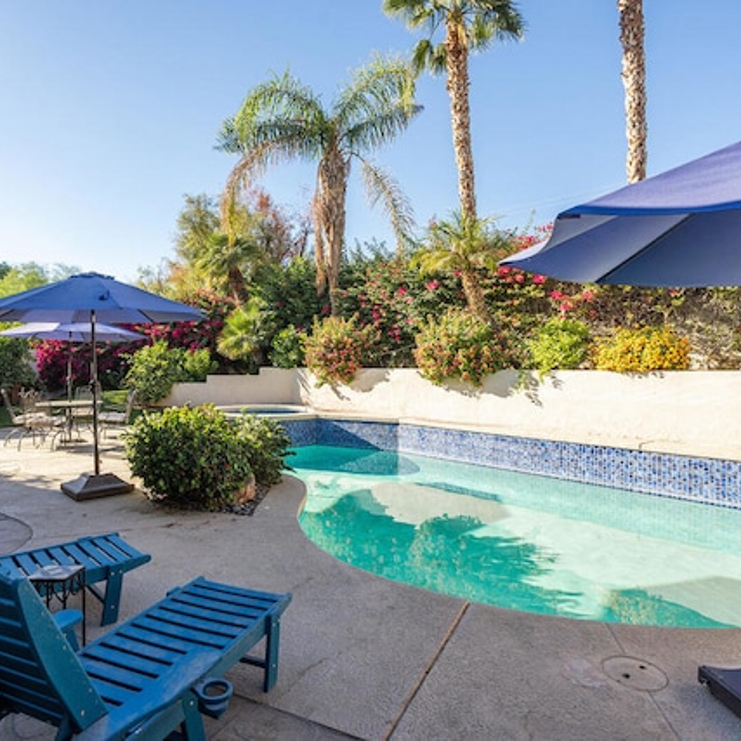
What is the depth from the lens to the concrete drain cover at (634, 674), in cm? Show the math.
Edge pixels: (601, 662), (667, 684)
Physical size across the line of sight ≈ 35.0 cm
Apparent size = √((667 - 601)² + (684 - 662)²) = 70 px
Focal length ≈ 540 px
Depth = focal length × physical size / apparent size = 540 × 35.0 / 70 = 270.0 cm
